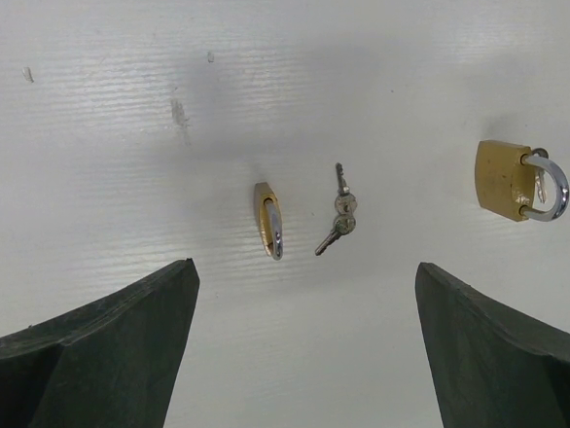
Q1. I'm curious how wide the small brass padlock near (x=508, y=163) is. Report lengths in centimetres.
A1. About 4.6 cm across.

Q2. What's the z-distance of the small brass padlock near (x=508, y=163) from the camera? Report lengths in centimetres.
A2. The small brass padlock near (x=508, y=163) sits about 26.1 cm away.

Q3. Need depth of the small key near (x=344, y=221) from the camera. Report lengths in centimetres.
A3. It's about 27.9 cm away.

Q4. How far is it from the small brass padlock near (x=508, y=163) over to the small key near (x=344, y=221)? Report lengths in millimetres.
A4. About 108 mm apart.

